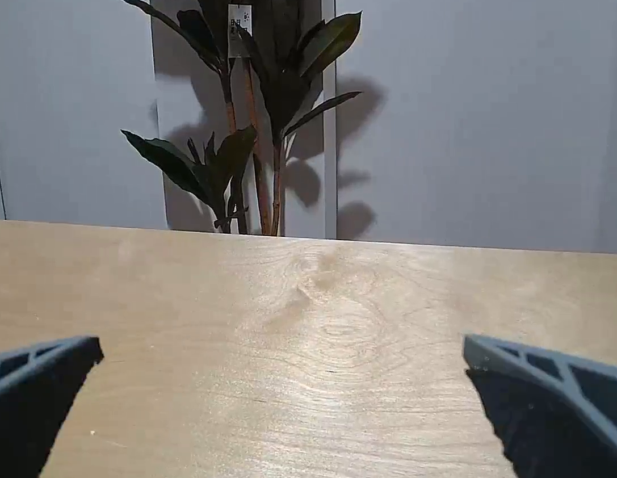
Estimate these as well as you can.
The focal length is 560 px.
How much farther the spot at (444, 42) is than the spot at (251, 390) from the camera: 1.18 metres.
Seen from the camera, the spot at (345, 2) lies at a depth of 1.54 metres.
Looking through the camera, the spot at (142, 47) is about 1.69 metres away.
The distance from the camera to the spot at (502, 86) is 1.52 metres.
